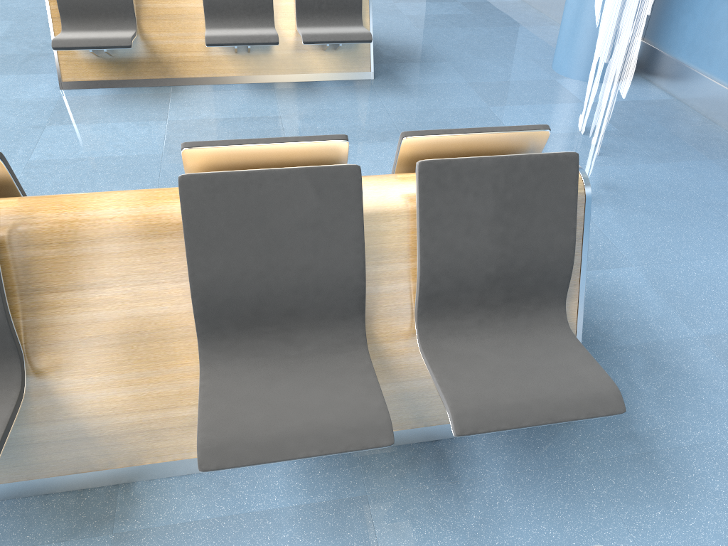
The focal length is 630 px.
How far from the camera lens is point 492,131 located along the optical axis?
196 cm

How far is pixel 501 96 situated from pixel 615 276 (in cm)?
223

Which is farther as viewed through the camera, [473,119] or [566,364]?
[473,119]

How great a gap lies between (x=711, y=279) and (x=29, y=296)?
2769 millimetres

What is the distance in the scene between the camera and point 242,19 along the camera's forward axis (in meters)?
4.55

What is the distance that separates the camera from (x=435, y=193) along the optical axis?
1.79 m

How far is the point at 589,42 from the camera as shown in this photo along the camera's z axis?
4833mm

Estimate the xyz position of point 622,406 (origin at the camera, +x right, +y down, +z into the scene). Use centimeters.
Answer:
(71, 37, 173)

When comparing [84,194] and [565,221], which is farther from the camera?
[565,221]

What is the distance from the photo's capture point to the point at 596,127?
3.14m

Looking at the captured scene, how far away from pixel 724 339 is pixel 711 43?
2816mm

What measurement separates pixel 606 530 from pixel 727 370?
0.96m

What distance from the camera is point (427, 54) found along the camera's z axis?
542 cm

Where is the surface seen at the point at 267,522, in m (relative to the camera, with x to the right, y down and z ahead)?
(-0.28, 0.73, 1.84)

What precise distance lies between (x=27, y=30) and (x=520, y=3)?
498cm

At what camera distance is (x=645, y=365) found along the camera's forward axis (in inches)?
95.3

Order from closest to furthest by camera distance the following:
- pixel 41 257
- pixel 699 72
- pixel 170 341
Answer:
pixel 41 257, pixel 170 341, pixel 699 72

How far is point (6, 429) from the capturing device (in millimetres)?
1589

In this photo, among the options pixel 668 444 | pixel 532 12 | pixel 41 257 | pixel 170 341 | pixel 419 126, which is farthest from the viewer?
pixel 532 12

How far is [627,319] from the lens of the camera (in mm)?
2639

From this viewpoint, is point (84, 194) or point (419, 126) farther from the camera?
point (419, 126)

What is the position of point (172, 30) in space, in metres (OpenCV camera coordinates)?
(-1.37, -1.74, 4.51)

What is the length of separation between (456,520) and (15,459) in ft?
4.28
